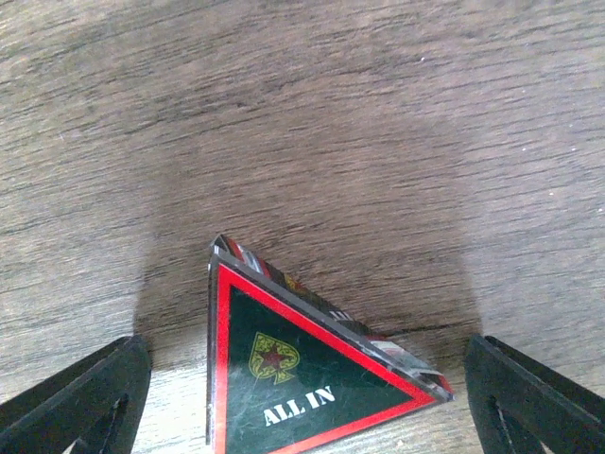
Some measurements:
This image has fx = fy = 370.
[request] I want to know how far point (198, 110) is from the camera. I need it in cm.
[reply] 8.1 cm
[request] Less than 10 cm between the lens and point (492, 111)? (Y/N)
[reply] Y
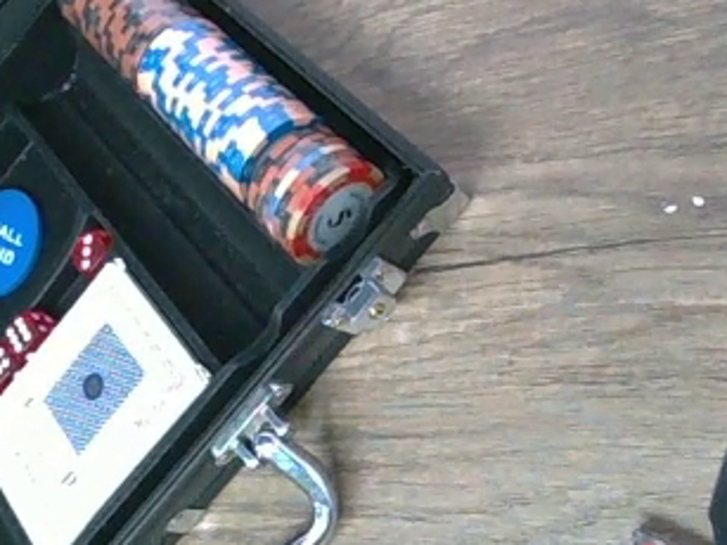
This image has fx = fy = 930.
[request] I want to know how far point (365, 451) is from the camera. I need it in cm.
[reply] 31.0 cm
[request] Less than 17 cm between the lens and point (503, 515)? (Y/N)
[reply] N
